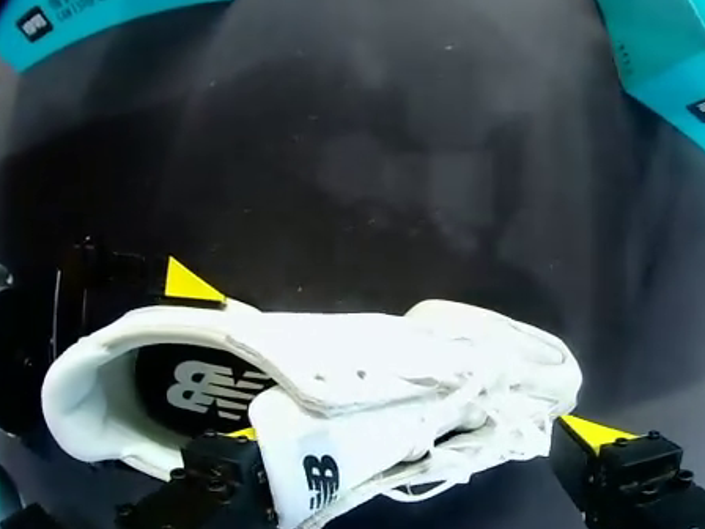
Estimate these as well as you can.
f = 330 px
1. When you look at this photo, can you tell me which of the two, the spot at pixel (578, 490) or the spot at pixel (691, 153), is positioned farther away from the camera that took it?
spot at pixel (691, 153)
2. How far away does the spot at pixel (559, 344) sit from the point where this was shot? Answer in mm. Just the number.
169
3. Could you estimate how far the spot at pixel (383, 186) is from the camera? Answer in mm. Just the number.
215
